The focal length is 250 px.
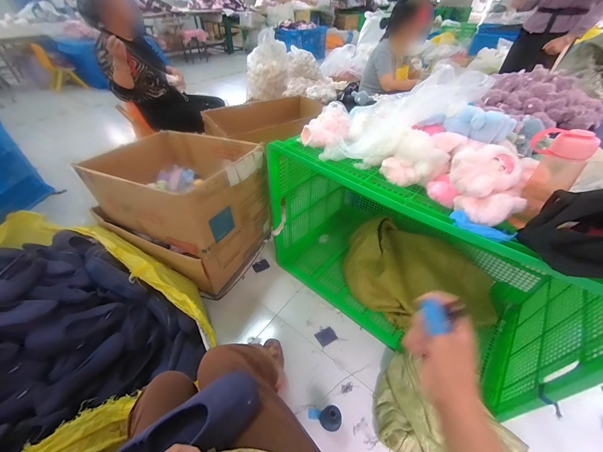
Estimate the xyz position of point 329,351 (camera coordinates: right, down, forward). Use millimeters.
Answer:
(114, 509, 1028)

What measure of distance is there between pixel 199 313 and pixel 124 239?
1.910 ft

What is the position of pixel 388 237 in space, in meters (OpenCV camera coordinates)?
(0.423, 0.055, 1.228)

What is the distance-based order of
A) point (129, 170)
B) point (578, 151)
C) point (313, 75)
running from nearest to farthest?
point (578, 151) → point (129, 170) → point (313, 75)

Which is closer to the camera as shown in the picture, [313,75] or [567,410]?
[567,410]

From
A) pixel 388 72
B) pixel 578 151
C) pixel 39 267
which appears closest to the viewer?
pixel 578 151

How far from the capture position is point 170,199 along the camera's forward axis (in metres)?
0.882

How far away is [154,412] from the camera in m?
0.500

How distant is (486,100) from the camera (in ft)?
4.695

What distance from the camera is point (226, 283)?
4.007ft

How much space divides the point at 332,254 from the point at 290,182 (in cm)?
48.4

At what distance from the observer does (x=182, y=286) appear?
1026 millimetres

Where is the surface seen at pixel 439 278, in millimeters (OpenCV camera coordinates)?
(576, 221, 1060)

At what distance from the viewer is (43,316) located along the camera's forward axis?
2.603ft

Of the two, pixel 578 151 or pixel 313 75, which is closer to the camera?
pixel 578 151

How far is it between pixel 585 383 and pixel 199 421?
836 mm

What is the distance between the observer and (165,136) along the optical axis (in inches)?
55.66

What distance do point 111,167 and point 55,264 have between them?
2.006 ft

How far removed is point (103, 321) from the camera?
903 millimetres

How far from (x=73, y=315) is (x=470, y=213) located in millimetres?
1235

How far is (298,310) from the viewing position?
1152 mm

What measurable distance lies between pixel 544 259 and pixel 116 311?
126.8 centimetres

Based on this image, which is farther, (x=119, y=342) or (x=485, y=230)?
(x=119, y=342)
